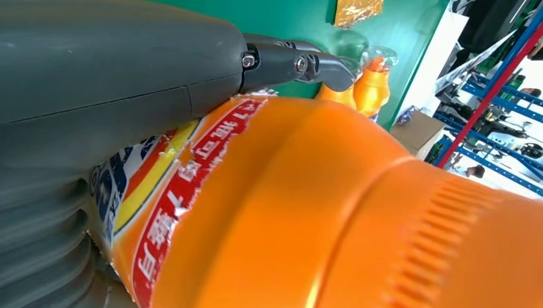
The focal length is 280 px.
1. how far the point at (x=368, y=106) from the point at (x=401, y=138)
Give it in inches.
16.5in.
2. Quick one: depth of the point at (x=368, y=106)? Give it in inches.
19.2in.
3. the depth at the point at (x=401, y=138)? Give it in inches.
33.0in.
